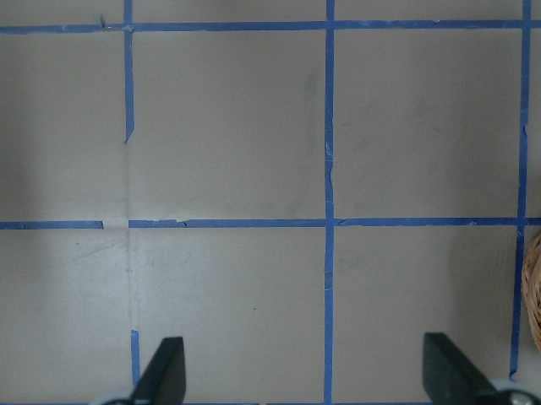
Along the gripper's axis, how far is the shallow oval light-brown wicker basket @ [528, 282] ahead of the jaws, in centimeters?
29.2 cm
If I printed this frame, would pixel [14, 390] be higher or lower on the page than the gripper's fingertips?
lower
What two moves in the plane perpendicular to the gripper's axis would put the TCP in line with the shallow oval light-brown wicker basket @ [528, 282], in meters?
right 0.286 m, down 0.068 m
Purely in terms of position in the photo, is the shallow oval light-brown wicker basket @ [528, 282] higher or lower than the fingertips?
higher
